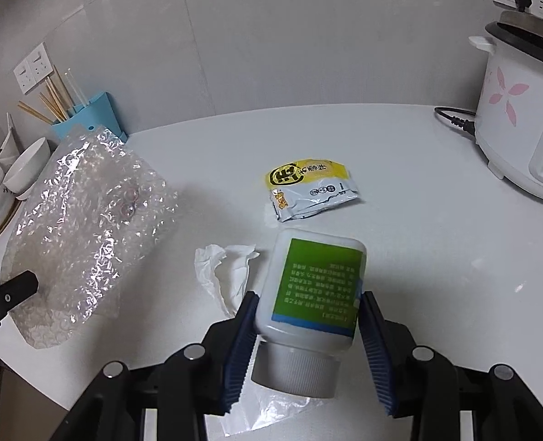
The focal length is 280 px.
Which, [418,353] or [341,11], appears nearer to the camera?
[418,353]

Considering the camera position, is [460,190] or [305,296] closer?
[305,296]

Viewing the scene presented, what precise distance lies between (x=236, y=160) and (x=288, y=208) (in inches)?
5.84

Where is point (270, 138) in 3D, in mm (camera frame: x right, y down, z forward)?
(-3, -132, 441)

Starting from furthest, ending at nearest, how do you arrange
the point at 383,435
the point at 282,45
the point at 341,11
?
the point at 282,45 → the point at 341,11 → the point at 383,435

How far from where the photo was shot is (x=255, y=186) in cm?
37.1

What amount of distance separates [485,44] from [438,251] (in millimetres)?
279

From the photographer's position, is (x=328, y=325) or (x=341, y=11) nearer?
(x=328, y=325)

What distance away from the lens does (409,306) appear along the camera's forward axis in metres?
0.23

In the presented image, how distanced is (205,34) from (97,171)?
1.187 ft

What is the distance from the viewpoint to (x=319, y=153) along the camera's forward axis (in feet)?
1.29

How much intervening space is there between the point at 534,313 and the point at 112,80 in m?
0.78

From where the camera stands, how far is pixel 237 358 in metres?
0.08

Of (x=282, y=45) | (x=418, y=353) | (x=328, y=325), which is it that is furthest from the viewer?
(x=282, y=45)

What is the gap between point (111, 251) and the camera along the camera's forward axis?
181 mm

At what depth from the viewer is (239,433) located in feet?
0.60

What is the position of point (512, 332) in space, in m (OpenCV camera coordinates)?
(0.224, 0.106, 0.177)

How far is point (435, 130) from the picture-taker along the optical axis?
1.288 ft

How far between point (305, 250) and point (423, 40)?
463 millimetres

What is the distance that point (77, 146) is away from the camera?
18.1 cm

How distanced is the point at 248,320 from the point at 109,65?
0.60 m

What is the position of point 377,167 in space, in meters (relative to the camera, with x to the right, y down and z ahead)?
(0.140, -0.072, 0.353)

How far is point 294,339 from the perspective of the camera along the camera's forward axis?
0.09 meters
